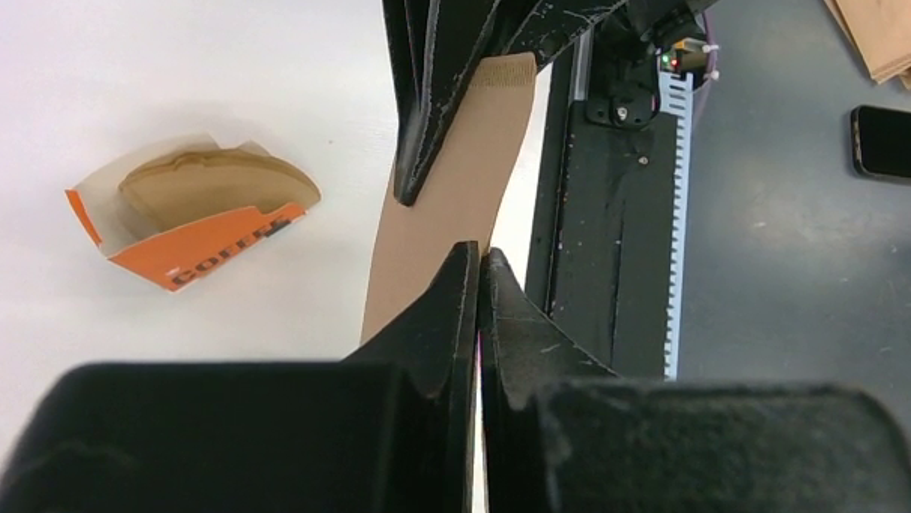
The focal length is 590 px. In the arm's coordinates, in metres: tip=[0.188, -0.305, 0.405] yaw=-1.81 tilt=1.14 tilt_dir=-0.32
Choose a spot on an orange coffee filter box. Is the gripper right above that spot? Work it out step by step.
Orange coffee filter box: pixel (181, 205)
Spot straight below the gripper: (408, 322)
Error right in the image ≈ -0.172 m
Error up in the image ≈ 0.077 m
Image right, in the arm's axes = (cos(yaw), sin(yaw)) = (cos(-1.81), sin(-1.81)) = (-0.237, -0.972)
Image up, in the arm's axes = (-sin(yaw), cos(yaw)) = (0.972, -0.237)
Move = error right × image right + error up × image up = -0.172 × (-0.237, -0.972) + 0.077 × (0.972, -0.237) = (0.116, 0.149) m
New position = tip + move = (0.188, -0.305) + (0.116, 0.149) = (0.304, -0.156) m
Length of the move = √(0.116² + 0.149²) = 0.189 m
Lined up (within 0.02 m)? 0.189 ≥ 0.02, so no
